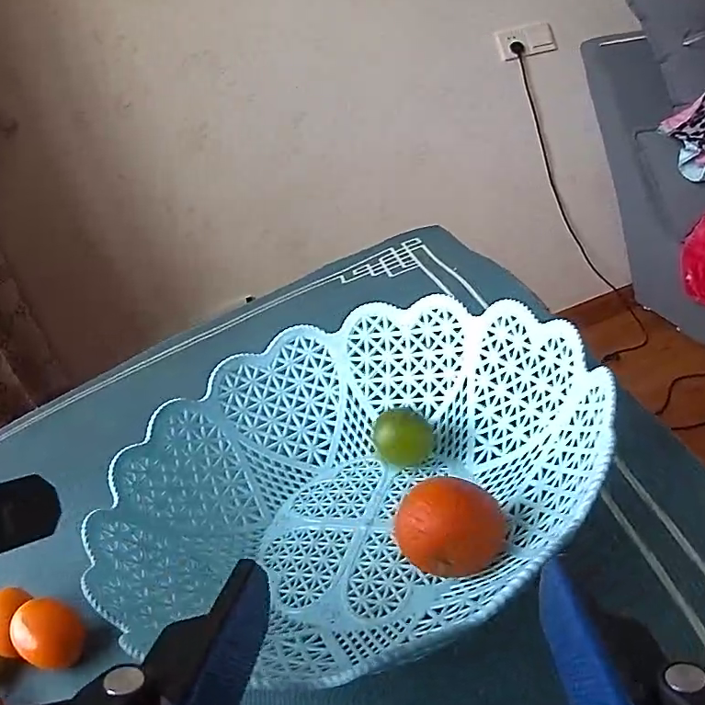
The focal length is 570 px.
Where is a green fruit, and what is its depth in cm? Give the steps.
Position in the image: (402, 436)
Edge pixels: (373, 438), (435, 438)
Span in pixels = 435 - 373 = 62 px
True span ≈ 2.7 cm
Depth = focal length * true span / span in pixels = 570 * 2.7 / 62 = 24.8 cm
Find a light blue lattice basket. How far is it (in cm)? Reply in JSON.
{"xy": [264, 469], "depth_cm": 28.6}
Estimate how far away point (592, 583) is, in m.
0.192
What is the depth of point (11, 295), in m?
1.222
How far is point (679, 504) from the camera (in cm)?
20.4
